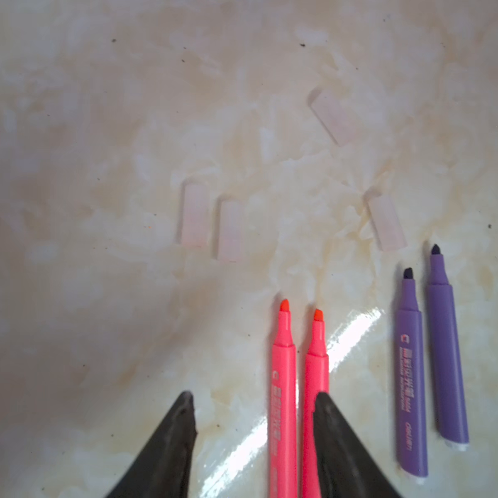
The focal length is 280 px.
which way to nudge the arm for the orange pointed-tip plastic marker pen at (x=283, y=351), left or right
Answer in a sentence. Relative to the gripper, the orange pointed-tip plastic marker pen at (x=283, y=351) is on the right.
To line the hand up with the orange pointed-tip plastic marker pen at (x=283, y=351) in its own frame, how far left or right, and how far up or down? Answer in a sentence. The in-plane displacement from the gripper axis to the orange pointed-tip plastic marker pen at (x=283, y=351) amounts to 20mm to the right and 40mm down.
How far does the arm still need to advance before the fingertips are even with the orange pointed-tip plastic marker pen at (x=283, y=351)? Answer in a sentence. Ignoring sideways offset, the orange pointed-tip plastic marker pen at (x=283, y=351) is ahead of the fingertips along the approach axis by 63mm.
